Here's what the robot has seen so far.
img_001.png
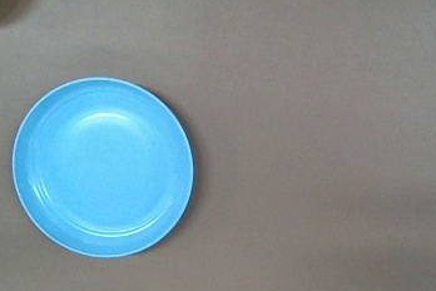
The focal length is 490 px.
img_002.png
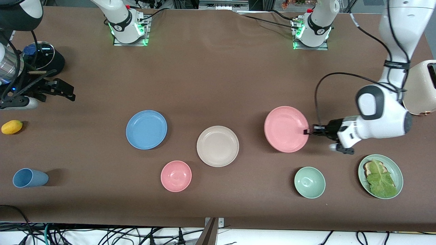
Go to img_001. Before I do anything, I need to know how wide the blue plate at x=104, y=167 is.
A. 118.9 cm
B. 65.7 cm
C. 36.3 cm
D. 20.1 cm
D.
